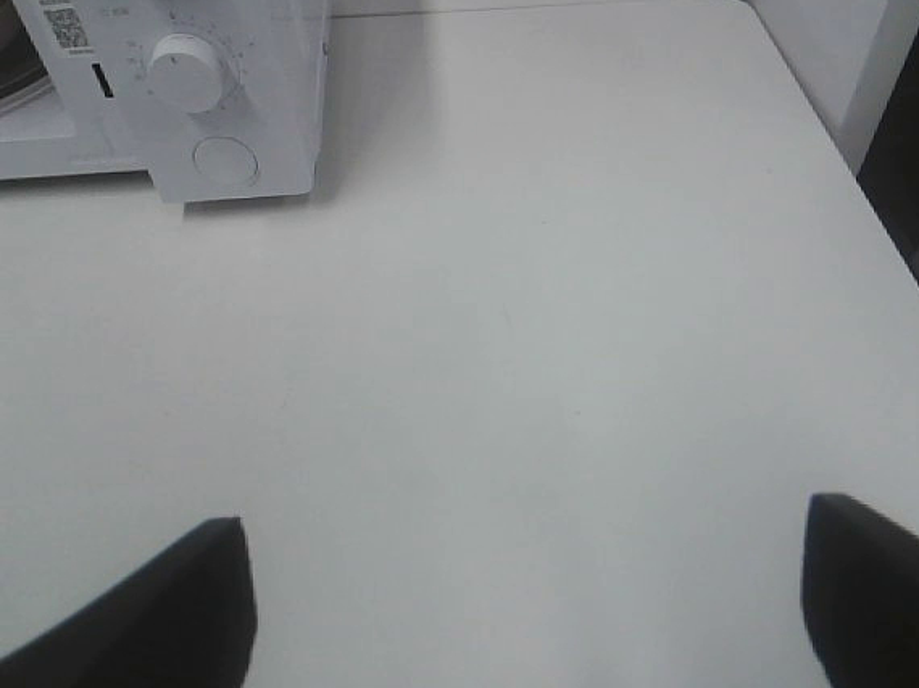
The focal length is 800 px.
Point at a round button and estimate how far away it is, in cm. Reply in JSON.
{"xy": [223, 158], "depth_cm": 47.9}
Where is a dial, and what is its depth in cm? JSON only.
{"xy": [191, 74], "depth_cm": 41.8}
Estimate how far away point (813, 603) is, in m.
0.12
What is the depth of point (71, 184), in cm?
53.7
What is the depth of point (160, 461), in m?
0.40
